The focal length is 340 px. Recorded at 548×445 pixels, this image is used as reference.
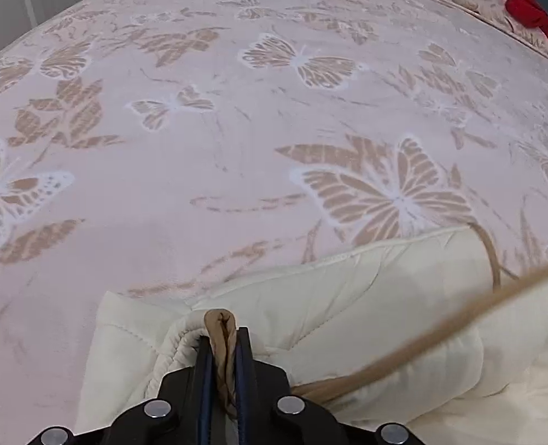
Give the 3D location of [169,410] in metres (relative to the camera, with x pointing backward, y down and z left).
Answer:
(-0.067, 0.044, 0.023)

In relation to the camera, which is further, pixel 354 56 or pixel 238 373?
pixel 354 56

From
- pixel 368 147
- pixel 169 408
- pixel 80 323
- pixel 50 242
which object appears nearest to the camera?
pixel 169 408

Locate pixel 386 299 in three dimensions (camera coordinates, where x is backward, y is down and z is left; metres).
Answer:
(-0.158, 0.037, -0.057)

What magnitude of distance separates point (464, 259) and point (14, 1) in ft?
4.716

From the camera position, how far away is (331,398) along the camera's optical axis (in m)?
0.114

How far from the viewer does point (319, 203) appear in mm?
201

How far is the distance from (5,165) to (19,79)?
0.525 ft

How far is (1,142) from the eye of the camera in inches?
7.90

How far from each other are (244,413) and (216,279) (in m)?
0.092

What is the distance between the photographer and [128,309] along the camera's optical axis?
0.137 m

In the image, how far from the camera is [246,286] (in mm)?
154

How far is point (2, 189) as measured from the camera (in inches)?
6.79

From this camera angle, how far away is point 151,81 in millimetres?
267

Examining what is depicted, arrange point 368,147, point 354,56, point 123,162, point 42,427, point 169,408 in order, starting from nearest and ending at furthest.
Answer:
point 169,408
point 42,427
point 123,162
point 368,147
point 354,56

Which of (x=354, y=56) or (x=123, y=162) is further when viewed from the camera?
(x=354, y=56)

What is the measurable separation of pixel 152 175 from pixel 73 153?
6.6cm

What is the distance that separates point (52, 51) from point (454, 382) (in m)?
0.487

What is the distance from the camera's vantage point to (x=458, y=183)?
9.34 inches

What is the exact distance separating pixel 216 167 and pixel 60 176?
0.339ft

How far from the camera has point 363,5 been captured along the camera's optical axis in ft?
1.823

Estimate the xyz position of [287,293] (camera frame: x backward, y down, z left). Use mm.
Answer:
(-153, 32, -7)
